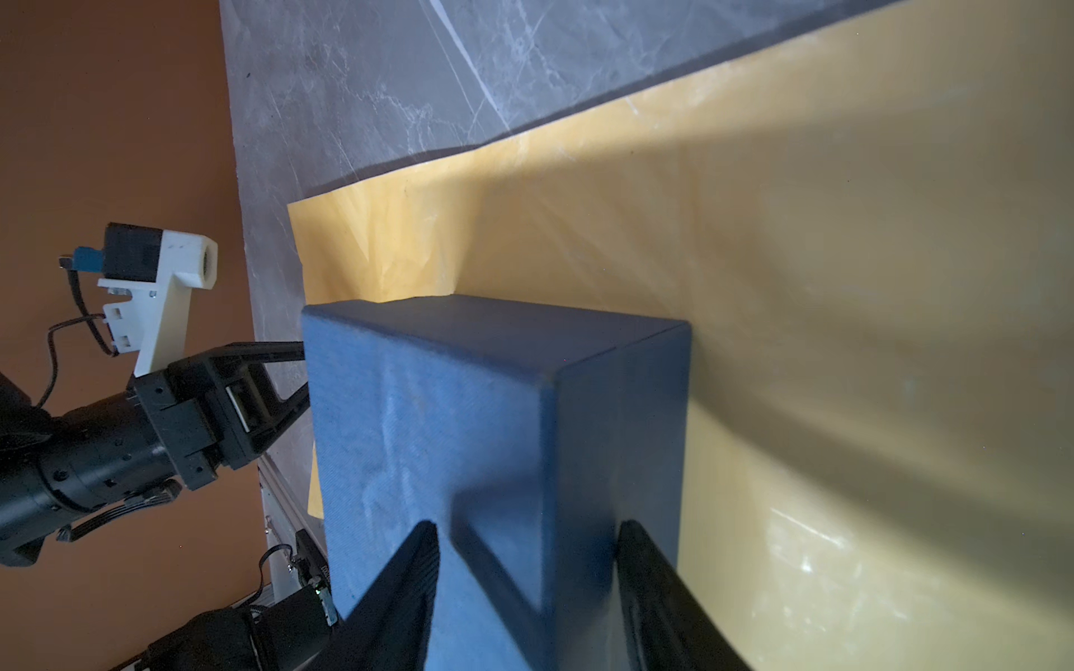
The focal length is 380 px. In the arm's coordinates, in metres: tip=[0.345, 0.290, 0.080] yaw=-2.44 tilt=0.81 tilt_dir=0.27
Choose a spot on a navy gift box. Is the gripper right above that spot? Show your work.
Navy gift box: at (501, 415)
Going straight down, the gripper lands at: (521, 539)
Error right in the picture: about 0.005 m (measured in the arm's xy plane; from this camera angle, the point appears left of the landing spot)
Error up in the picture: about 0.036 m
Picture right, in the arm's axes = (cos(yaw), sin(yaw)) = (cos(-2.44), sin(-2.44)) = (-0.764, -0.645)
Picture up, in the arm's axes = (-sin(yaw), cos(yaw)) = (0.645, -0.764)
Move = error right * picture right + error up * picture up = 0.005 * (-0.764, -0.645) + 0.036 * (0.645, -0.764) = (0.019, -0.031) m
Target = tip + move = (0.345, 0.290) + (0.019, -0.031) = (0.364, 0.259) m
Distance to move = sqrt(0.019^2 + (-0.031)^2) = 0.036 m
Lined up (within 0.02 m)? 0.036 >= 0.02, so no
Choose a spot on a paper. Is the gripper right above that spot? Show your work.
Paper: at (822, 199)
Going straight down, the gripper lands at: (521, 539)
Error right in the picture: about 0.047 m
Error up in the picture: about 0.078 m
Picture right, in the arm's axes = (cos(yaw), sin(yaw)) = (cos(-2.44), sin(-2.44)) = (-0.764, -0.645)
Picture up, in the arm's axes = (-sin(yaw), cos(yaw)) = (0.645, -0.764)
Move = error right * picture right + error up * picture up = 0.047 * (-0.764, -0.645) + 0.078 * (0.645, -0.764) = (0.014, -0.090) m
Target = tip + move = (0.345, 0.290) + (0.014, -0.090) = (0.359, 0.200) m
Distance to move = sqrt(0.014^2 + (-0.090)^2) = 0.091 m
Lined up (within 0.02 m)? 0.091 >= 0.02, so no
